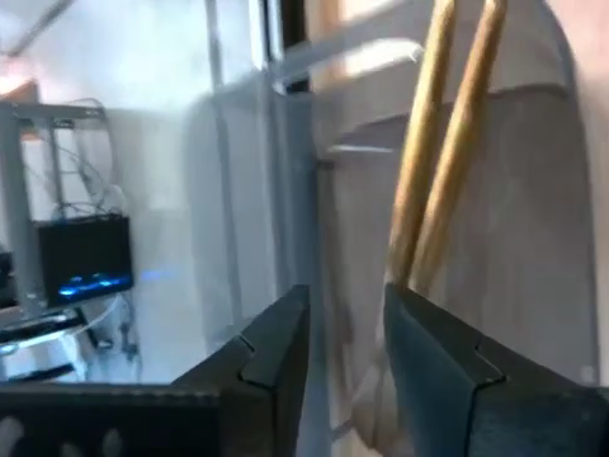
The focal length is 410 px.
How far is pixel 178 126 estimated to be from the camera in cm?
201.3

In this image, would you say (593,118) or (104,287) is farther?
(104,287)

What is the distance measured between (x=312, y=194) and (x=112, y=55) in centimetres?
267.7

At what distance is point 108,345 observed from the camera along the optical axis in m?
2.982

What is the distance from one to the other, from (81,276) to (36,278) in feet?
0.729

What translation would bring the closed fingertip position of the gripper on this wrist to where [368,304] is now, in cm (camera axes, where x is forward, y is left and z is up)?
(10.1, -2.0, -1.9)

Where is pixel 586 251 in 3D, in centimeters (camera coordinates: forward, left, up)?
(14.0, -9.8, -0.8)

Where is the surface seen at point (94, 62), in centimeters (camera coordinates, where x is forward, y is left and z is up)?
(262.4, 132.9, 104.9)

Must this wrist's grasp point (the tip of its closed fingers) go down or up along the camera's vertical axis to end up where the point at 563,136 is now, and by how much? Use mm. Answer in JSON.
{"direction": "up", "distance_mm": 52}

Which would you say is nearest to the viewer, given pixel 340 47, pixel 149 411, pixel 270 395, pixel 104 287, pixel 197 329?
pixel 149 411

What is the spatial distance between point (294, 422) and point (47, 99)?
4.023 meters

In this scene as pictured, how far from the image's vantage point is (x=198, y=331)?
6.964ft

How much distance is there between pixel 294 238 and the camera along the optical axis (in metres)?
0.228

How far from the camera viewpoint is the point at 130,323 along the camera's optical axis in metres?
2.723

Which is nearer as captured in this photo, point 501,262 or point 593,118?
point 593,118

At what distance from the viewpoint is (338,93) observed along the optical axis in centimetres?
20.7

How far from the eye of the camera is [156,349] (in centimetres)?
250.5

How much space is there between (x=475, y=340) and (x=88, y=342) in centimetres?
343.2

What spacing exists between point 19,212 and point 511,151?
2.738m

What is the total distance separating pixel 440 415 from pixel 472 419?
0.038 feet

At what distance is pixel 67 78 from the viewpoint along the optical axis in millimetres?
2975

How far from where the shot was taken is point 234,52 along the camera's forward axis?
1.649 m

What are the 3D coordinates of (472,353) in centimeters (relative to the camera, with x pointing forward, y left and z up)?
(6.7, -2.8, -2.1)

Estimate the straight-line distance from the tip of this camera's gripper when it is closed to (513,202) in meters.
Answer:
0.086

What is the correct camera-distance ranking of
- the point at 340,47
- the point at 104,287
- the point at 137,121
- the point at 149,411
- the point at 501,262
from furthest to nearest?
1. the point at 104,287
2. the point at 137,121
3. the point at 340,47
4. the point at 501,262
5. the point at 149,411

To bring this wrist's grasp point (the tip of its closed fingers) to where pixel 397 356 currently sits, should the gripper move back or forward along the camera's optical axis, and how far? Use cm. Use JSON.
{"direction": "back", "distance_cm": 1.9}

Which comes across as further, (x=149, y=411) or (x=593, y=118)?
(x=593, y=118)
